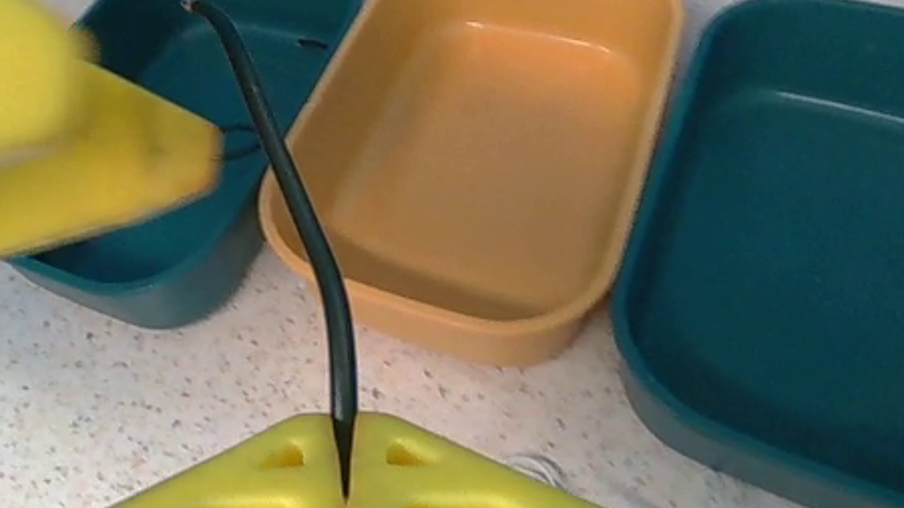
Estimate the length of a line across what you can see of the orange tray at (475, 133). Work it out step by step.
True size ≈ 16.3 cm
Edges: (317, 92), (639, 184)
Size in pixels = √((639 - 317)² + (184 - 92)²) = 335 px
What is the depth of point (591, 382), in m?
0.357
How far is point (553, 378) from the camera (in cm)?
36.1
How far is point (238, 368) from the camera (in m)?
0.389
